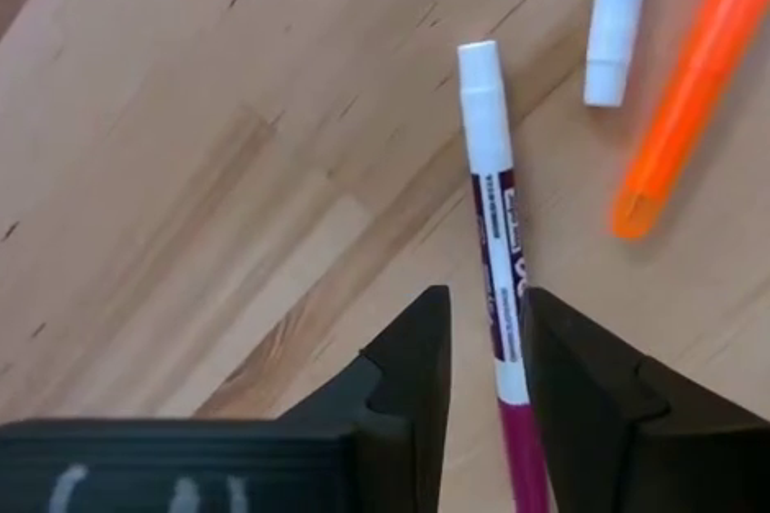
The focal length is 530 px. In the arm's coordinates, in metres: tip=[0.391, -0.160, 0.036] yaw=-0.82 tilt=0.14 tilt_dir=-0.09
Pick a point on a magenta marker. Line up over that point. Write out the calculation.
Magenta marker: pixel (493, 233)
Spot straight below the gripper: (477, 275)
Gap right in the picture ~ 0.003 m
Gap up in the picture ~ 0.011 m
Picture right, in the arm's axes = (cos(yaw), sin(yaw)) = (cos(-0.82), sin(-0.82)) = (0.682, -0.731)
Picture up, in the arm's axes = (-sin(yaw), cos(yaw)) = (0.731, 0.682)
Move = gap right * picture right + gap up * picture up = 0.003 * (0.682, -0.731) + 0.011 * (0.731, 0.682) = (0.010, 0.005) m
Goal = tip + move = (0.391, -0.160) + (0.010, 0.005) = (0.401, -0.155) m
Length of the move = sqrt(0.010**2 + 0.005**2) = 0.011 m
Lined up before the move (within 0.02 m)? 0.011 < 0.02, so yes
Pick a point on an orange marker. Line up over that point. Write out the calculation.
Orange marker: pixel (713, 71)
Spot straight below the gripper: (477, 275)
Gap right in the picture ~ 0.049 m
Gap up in the picture ~ 0.048 m
Picture right, in the arm's axes = (cos(yaw), sin(yaw)) = (cos(-0.82), sin(-0.82)) = (0.682, -0.731)
Picture up, in the arm's axes = (-sin(yaw), cos(yaw)) = (0.731, 0.682)
Move = gap right * picture right + gap up * picture up = 0.049 * (0.682, -0.731) + 0.048 * (0.731, 0.682) = (0.069, -0.003) m
Goal = tip + move = (0.391, -0.160) + (0.069, -0.003) = (0.460, -0.163) m
Length of the move = sqrt(0.069**2 + (-0.003)**2) = 0.069 m
Lined up before the move (within 0.02 m)? 0.069 >= 0.02, so no
